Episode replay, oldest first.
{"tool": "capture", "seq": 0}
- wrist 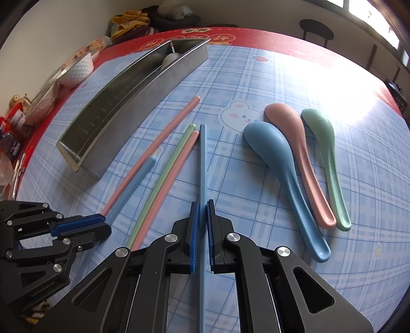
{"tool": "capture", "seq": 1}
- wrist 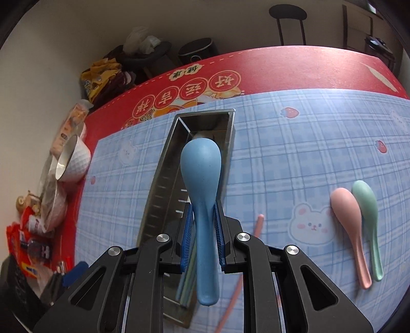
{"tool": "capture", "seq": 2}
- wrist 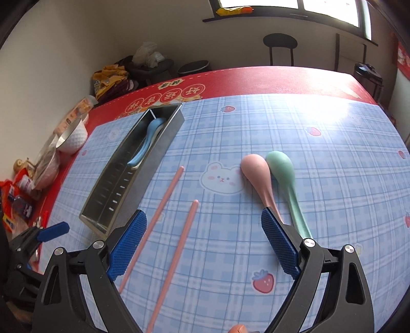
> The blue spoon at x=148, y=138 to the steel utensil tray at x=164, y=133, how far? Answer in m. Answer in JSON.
{"answer_m": 0.05}
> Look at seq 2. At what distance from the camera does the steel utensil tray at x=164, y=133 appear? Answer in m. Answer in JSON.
{"answer_m": 0.27}
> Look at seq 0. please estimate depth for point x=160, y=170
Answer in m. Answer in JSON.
{"answer_m": 0.15}
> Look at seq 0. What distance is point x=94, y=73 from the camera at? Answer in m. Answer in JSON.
{"answer_m": 0.35}
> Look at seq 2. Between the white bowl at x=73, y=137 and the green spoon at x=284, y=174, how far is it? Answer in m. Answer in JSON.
{"answer_m": 0.60}
